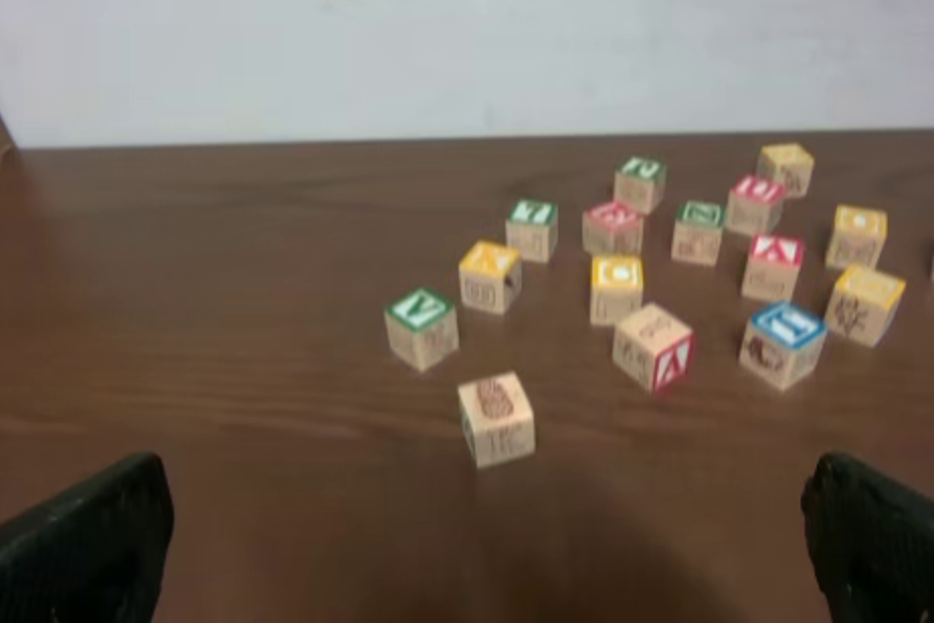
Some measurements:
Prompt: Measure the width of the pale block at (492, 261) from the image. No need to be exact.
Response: Probably around 4 centimeters.

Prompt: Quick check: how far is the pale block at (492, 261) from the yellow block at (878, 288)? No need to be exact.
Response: Just about 22 centimeters.

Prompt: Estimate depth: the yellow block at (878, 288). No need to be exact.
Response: 37 centimeters or so.

